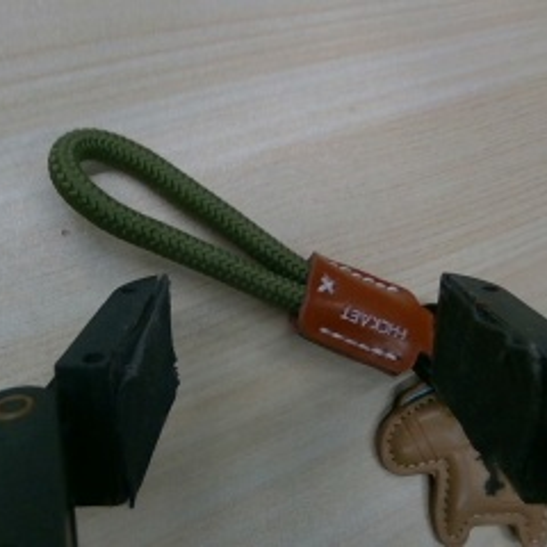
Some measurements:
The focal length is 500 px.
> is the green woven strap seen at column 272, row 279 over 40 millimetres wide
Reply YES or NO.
NO
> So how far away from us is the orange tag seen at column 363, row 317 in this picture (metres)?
About 0.122 metres.
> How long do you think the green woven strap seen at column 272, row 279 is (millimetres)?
I'd say 67 millimetres.
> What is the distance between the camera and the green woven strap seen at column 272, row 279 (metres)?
0.122 metres.
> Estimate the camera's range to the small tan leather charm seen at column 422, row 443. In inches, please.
Roughly 5.0 inches.
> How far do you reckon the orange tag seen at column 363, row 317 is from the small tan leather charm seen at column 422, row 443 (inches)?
They're about 1.5 inches apart.
